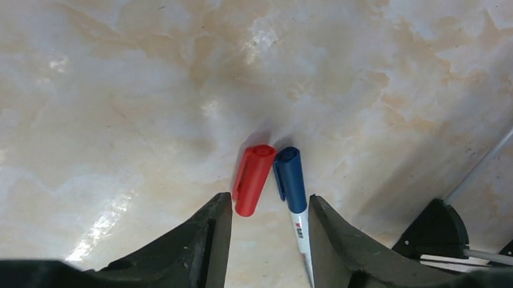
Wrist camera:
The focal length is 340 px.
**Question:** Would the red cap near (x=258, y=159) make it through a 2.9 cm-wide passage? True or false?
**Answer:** True.

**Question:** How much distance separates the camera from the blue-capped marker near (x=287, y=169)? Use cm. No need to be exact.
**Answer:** 17 cm.

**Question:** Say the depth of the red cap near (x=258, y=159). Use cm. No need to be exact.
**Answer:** 16 cm.

